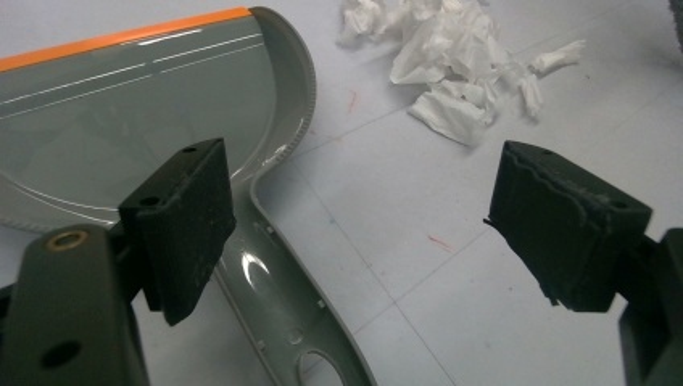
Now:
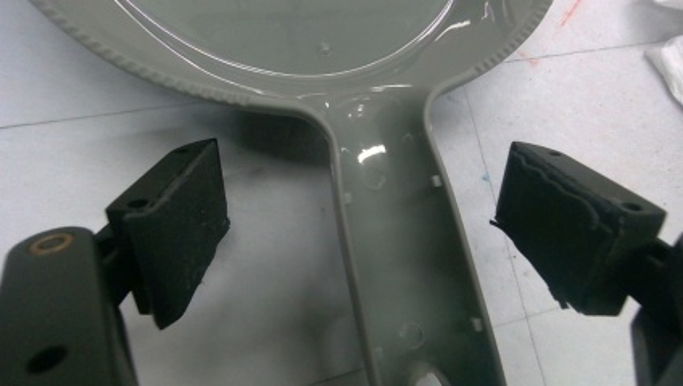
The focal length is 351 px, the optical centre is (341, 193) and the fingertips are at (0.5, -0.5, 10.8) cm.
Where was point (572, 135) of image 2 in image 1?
[381, 174]
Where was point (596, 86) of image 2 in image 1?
[385, 139]
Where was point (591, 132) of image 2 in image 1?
[392, 168]
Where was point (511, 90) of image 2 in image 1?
[331, 160]
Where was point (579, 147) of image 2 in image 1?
[388, 180]
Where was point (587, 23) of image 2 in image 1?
[365, 106]
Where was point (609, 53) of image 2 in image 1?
[385, 118]
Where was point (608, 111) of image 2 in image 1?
[398, 152]
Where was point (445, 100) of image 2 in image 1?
[286, 181]
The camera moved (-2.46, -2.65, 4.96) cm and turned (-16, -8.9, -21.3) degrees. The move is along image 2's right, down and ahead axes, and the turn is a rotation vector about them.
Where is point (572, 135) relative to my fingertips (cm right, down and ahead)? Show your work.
Same point in image 1: (381, 174)
Lens distortion: small
Corrected for the turn = (381, 174) rotated by (16, 8.9, 21.3) degrees = (464, 100)
Parallax in x = 464 - 572 = -108 px
Pixels from centre = 464 - 341 = 123 px
Depth = (focal length · move right - pixels from centre · move ahead) / parallax = (351 · (-2.46) - 123 · 4.96) / (-108) = (-863.46 - 610.08) / (-108) = -1473.54 / (-108) = 13.6 cm
Right of the camera = (x - centre x) · depth / focal length = (572 - 341) · 13.6 / 351 = 9.0 cm
Down from the camera = (y - centre y) · depth / focal length = (135 - 193) · 13.6 / 351 = -2.2 cm
From the fingertips = (right, down, depth) - fingertips = (9.0, -2.2, 13.6) - (0.5, -0.5, 10.8) = (8.5, -1.7, 2.8) cm
Would the fingertips close on that exact spot? no
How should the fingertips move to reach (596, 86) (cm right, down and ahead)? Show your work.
Same point in image 1: (385, 139)
Lens distortion: small
Corrected for the turn = (385, 139) rotated by (16, 8.9, 21.3) degrees = (485, 63)
Parallax in x = 485 - 596 = -111 px
Pixels from centre = 485 - 341 = 144 px
Depth = (focal length · move right - pixels from centre · move ahead) / parallax = (351 · (-2.46) - 144 · 4.96) / (-111) = (-863.46 - 714.24) / (-111) = -1577.7 / (-111) = 14.2 cm
Right of the camera = (x - centre x) · depth / focal length = (596 - 341) · 14.2 / 351 = 10.3 cm
Down from the camera = (y - centre y) · depth / focal length = (86 - 193) · 14.2 / 351 = -4.3 cm
From the fingertips = (right, down, depth) - fingertips = (10.3, -4.3, 14.2) - (0.5, -0.5, 10.8) = (9.8, -3.8, 3.4) cm
Would the fingertips close on that exact spot? no
